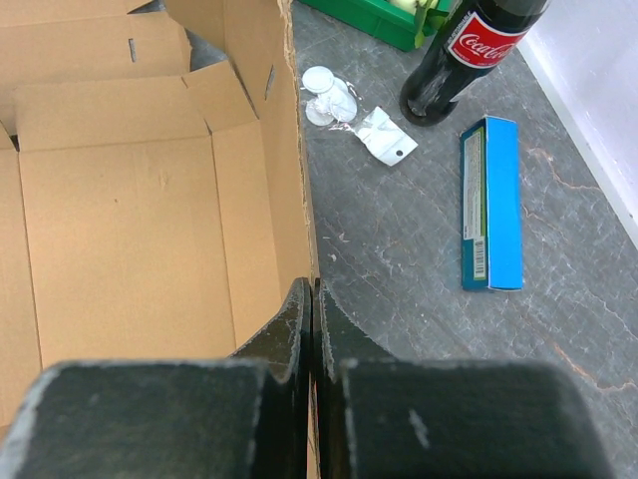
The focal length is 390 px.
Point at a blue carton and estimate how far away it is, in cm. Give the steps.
Position in the image: (490, 217)
Endpoints: (491, 117), (492, 288)
Apparent size = sqrt((492 - 491)^2 + (288 - 117)^2) = 171 px
True size ≈ 18.6 cm
Distance from the camera = focal length * true size / apparent size = 390 * 18.6 / 171 = 42.4 cm
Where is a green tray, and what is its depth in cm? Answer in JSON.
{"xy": [380, 19], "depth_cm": 43.8}
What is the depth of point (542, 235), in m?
0.468
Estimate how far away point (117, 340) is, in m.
0.361
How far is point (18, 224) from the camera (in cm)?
36.3
